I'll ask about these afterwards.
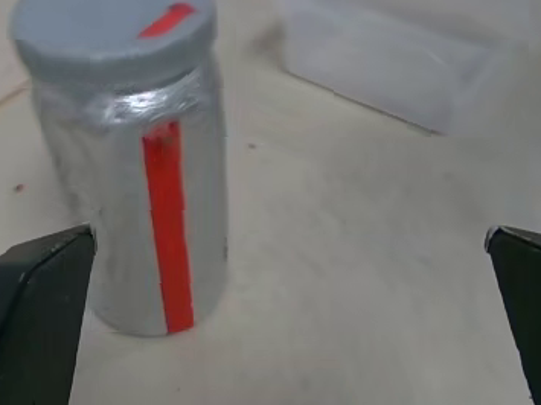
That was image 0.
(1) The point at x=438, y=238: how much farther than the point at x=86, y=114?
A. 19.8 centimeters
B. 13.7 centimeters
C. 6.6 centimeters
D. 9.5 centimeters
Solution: D
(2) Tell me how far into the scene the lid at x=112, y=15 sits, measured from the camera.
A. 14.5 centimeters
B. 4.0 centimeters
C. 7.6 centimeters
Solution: A
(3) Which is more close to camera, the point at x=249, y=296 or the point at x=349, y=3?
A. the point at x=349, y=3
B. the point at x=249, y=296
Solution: B
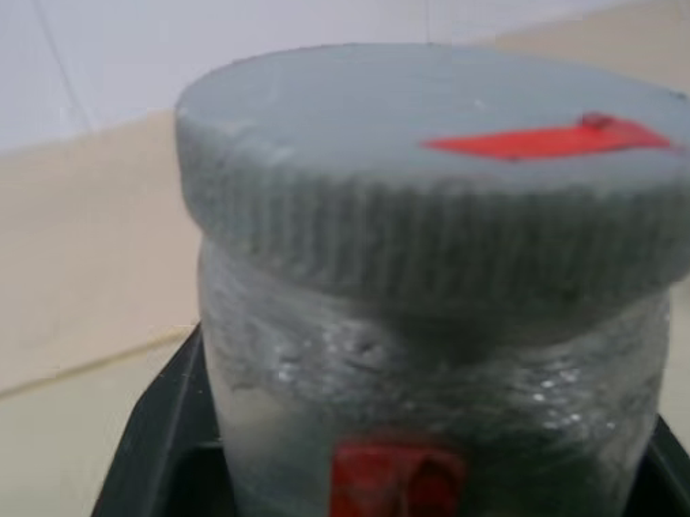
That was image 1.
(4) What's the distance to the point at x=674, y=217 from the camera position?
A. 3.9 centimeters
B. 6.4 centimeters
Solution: B
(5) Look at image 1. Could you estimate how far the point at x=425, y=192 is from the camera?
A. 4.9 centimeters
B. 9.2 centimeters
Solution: A
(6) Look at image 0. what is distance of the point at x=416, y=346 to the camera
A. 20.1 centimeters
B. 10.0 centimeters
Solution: A
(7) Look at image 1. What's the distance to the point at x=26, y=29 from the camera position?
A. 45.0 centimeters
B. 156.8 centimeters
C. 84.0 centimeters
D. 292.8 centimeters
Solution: A
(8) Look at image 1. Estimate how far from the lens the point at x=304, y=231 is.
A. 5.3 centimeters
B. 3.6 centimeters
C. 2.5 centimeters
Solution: A
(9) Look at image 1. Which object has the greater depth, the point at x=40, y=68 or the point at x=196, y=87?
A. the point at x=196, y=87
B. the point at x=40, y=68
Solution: B
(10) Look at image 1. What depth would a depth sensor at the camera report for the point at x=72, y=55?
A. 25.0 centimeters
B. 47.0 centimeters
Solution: B
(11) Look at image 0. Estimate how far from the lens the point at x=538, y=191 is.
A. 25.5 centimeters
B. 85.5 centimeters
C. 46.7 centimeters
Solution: A
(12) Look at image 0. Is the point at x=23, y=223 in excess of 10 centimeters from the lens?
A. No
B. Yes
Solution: B
